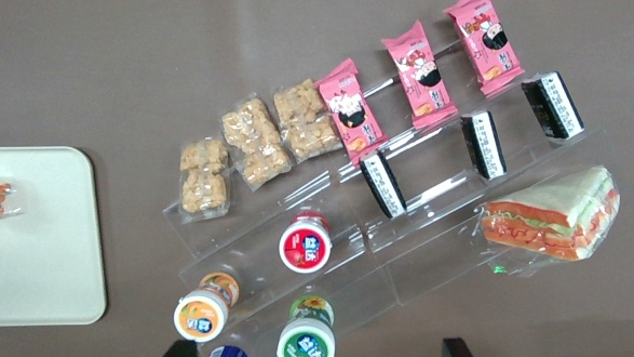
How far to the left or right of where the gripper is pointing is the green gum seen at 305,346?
That's 3.5 centimetres to the left.
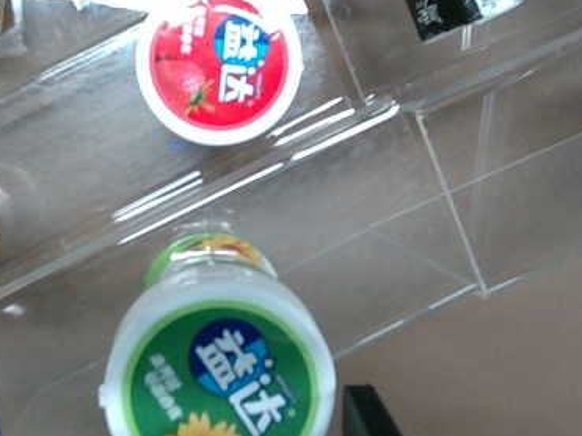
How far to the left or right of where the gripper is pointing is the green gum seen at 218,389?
That's 1.2 centimetres to the right.
